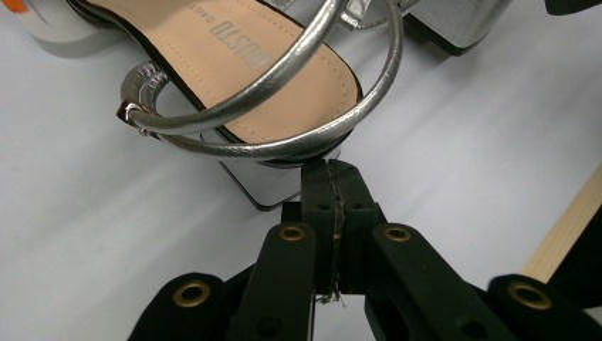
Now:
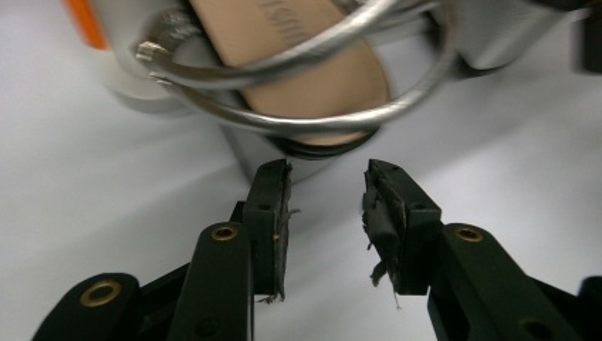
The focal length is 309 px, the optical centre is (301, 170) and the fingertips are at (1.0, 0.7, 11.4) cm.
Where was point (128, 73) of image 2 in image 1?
[49, 25]
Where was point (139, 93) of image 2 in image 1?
[60, 37]
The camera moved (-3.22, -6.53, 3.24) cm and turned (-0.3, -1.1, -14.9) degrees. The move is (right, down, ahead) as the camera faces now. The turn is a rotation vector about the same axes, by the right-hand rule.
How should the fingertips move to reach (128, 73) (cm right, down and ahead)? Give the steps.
Same point in image 1: (49, 25)
Lens distortion: small
Without the rotation = (49, 25) rotated by (0.3, 1.1, 14.9) degrees = (103, -33)
Shift in y = -33 − 73 = -106 px
Pixels from centre = -33 − 170 = -203 px
Depth = (focal length × move down − pixels from centre × move ahead) ÷ shift = (309 × (-6.53) − (-203) × 3.24) ÷ (-106) = (-2017.77 − (-657.72)) ÷ (-106) = -1360.05 ÷ (-106) = 12.8 cm
Right of the camera = (x − centre x) × depth ÷ focal length = (128 − 301) × 12.8 ÷ 309 = -7.2 cm
Down from the camera = (y − centre y) × depth ÷ focal length = (73 − 170) × 12.8 ÷ 309 = -4.0 cm
Offset = (right, down, depth) − fingertips = (-7.2, -4.0, 12.8) − (1.0, 0.7, 11.4) = (-8.2, -4.7, 1.4) cm
Would closing now pinch that exact spot? no
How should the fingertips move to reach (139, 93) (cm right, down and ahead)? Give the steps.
Same point in image 1: (60, 37)
Lens distortion: small
Without the rotation = (60, 37) rotated by (0.3, 1.1, 14.9) degrees = (110, -19)
Shift in y = -19 − 93 = -112 px
Pixels from centre = -19 − 170 = -189 px
Depth = (focal length × move down − pixels from centre × move ahead) ÷ shift = (309 × (-6.53) − (-189) × 3.24) ÷ (-112) = (-2017.77 − (-612.36)) ÷ (-112) = -1405.41 ÷ (-112) = 12.5 cm
Right of the camera = (x − centre x) × depth ÷ focal length = (139 − 301) × 12.5 ÷ 309 = -6.6 cm
Down from the camera = (y − centre y) × depth ÷ focal length = (93 − 170) × 12.5 ÷ 309 = -3.1 cm
Offset = (right, down, depth) − fingertips = (-6.6, -3.1, 12.5) − (1.0, 0.7, 11.4) = (-7.6, -3.8, 1.1) cm
Would closing now pinch that exact spot? no
